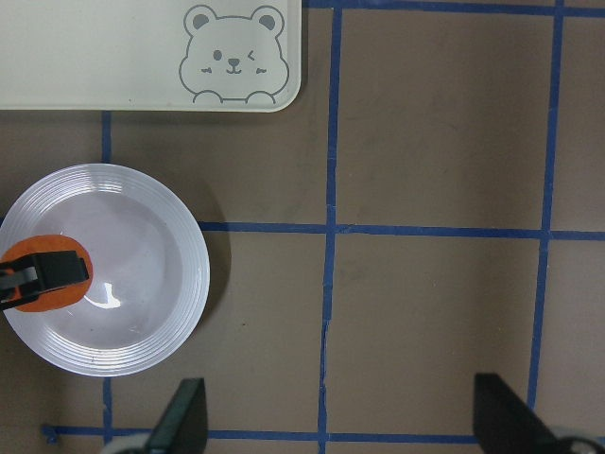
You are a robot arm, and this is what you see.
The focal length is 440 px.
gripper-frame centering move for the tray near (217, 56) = left by 11 cm, up by 20 cm
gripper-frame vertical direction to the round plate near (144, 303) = down
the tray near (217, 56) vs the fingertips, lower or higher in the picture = higher
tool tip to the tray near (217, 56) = 40 cm
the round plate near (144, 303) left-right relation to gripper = left
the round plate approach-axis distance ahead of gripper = 32 cm
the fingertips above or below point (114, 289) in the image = below
